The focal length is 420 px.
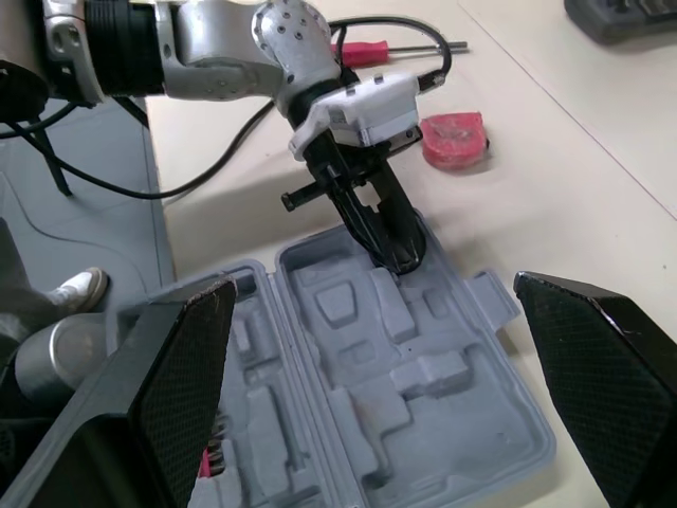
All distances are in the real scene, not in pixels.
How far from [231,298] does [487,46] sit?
18.42 inches

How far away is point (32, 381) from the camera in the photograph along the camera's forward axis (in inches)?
13.91

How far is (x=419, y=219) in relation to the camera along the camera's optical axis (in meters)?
0.318

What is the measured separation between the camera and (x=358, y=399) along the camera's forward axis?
26.2cm

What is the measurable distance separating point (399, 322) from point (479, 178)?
0.513 feet

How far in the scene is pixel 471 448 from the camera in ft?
0.807

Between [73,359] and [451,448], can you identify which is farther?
[73,359]

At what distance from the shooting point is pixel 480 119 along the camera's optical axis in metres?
0.378

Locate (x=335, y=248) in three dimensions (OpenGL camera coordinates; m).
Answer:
(-0.003, 0.003, -0.323)

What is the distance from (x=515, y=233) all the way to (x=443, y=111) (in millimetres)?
151

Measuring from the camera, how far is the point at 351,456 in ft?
0.784

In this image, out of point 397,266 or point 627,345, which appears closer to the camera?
point 627,345

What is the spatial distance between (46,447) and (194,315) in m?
0.029

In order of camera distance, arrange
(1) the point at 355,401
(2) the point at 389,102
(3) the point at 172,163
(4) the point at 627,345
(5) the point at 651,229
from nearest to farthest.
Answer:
1. (4) the point at 627,345
2. (2) the point at 389,102
3. (1) the point at 355,401
4. (5) the point at 651,229
5. (3) the point at 172,163

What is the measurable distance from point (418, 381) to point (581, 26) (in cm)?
43.4

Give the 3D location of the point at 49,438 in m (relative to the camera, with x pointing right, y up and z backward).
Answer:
(-0.038, -0.025, -0.054)

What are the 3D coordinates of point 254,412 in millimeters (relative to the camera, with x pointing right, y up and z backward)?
(-54, -100, -260)

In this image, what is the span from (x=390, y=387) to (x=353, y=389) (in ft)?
0.078

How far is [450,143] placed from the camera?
0.363 m

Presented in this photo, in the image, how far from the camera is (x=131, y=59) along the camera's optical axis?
0.847 feet

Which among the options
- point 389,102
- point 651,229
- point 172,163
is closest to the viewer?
point 389,102

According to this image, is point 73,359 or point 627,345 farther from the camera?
point 73,359

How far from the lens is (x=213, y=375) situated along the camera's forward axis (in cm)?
8.3
